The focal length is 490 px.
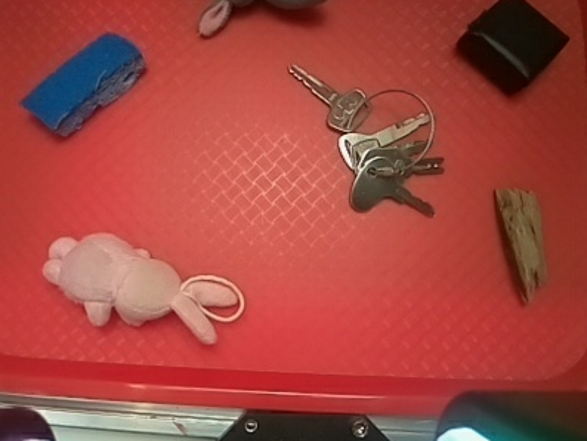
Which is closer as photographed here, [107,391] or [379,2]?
[107,391]

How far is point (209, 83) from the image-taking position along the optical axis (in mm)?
311

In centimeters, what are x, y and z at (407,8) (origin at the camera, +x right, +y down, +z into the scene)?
(7.4, -13.7, 33.0)

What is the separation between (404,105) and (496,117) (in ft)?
0.19

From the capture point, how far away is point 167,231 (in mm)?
292

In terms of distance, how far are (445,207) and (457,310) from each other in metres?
0.06

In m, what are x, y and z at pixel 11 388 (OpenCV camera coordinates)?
(-0.163, 0.097, 0.257)

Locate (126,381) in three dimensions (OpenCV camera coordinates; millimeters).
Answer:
(-95, 91, 264)

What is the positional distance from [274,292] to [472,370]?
12.5cm

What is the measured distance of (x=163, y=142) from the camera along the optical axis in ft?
0.99

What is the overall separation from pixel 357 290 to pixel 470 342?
0.242 feet

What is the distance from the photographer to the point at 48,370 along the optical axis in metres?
0.26

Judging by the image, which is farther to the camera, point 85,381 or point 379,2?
point 379,2

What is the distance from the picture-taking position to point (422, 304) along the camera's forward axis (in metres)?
0.30

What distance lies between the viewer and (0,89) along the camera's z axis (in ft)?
0.99

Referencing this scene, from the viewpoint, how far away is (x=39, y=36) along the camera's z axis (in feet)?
1.01

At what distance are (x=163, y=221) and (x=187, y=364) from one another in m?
0.09

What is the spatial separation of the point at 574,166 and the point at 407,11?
0.14 m

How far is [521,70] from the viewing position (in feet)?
0.98

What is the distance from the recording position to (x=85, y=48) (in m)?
0.29
